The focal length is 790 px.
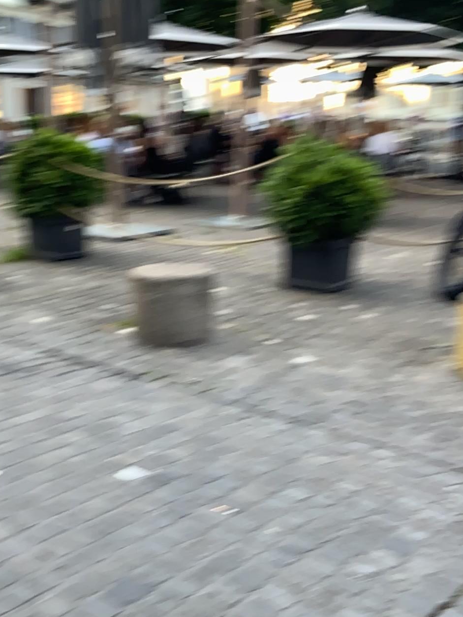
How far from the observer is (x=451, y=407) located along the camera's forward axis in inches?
143

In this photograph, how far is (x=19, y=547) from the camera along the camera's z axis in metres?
2.33

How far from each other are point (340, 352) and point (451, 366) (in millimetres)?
580

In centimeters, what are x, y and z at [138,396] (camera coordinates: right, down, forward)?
(-45, 43, 379)

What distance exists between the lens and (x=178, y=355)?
439cm

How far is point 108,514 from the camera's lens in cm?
255

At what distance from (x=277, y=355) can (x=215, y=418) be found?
0.88m

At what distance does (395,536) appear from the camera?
248 centimetres

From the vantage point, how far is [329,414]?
3.61 m

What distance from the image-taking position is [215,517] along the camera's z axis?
8.44 ft

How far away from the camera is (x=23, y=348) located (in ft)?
14.8

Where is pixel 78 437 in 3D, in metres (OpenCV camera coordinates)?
(-0.63, 0.53, 3.24)

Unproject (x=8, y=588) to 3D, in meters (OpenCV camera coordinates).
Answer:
(-0.61, 0.77, 2.12)

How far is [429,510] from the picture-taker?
8.61 feet
